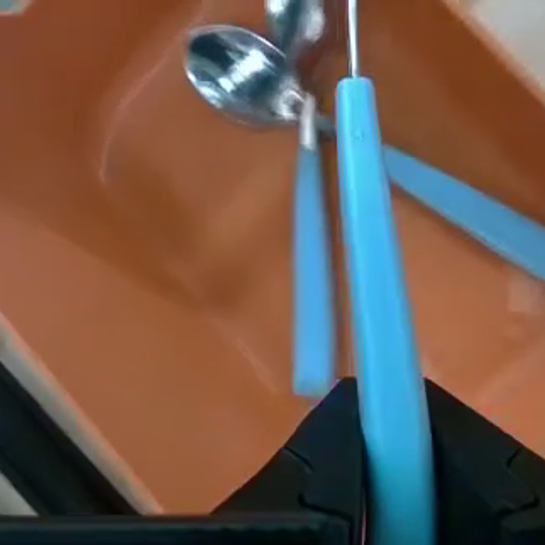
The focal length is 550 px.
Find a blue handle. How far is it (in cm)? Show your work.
Location: (312, 273)
Opposite edges: (313, 143), (313, 396)
Size in the image = 396 − 143 = 253 px
Actual size ≈ 8.8 cm
Depth = focal length × actual size / size in the image = 550 × 8.8 / 253 = 19.1 cm
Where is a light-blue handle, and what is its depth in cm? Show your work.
Location: (508, 231)
Opposite edges: (476, 239), (497, 202)
Size in the image = √((497 − 476)² + (239 − 202)²) = 43 px
Actual size ≈ 1.4 cm
Depth = focal length × actual size / size in the image = 550 × 1.4 / 43 = 17.9 cm
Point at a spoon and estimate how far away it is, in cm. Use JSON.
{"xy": [241, 73], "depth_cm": 18.7}
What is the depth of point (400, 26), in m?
0.18
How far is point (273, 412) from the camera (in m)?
0.19
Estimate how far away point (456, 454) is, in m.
0.07
